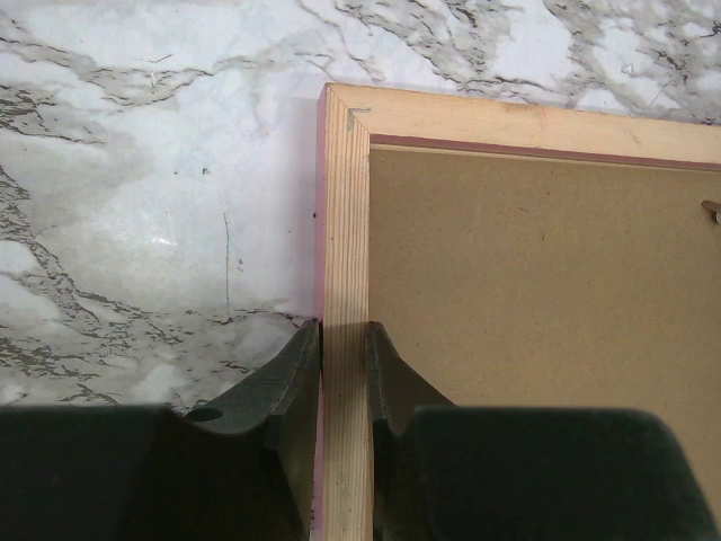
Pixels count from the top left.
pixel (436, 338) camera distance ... 16.3cm
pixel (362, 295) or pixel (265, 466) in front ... Pixel (265, 466)
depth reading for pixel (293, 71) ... 15.3cm
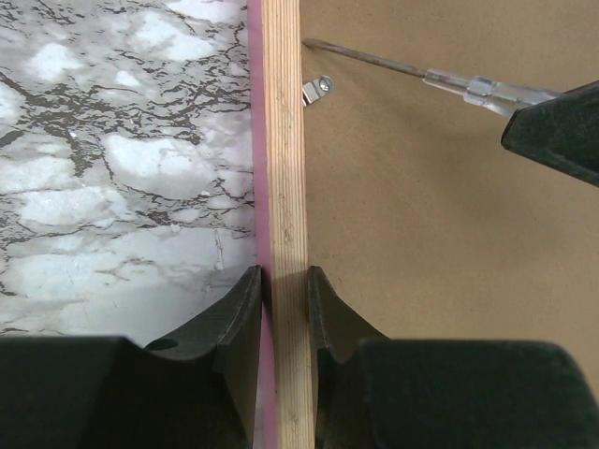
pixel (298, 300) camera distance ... 14.3cm
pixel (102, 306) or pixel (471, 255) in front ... Pixel (102, 306)
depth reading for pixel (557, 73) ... 20.8cm
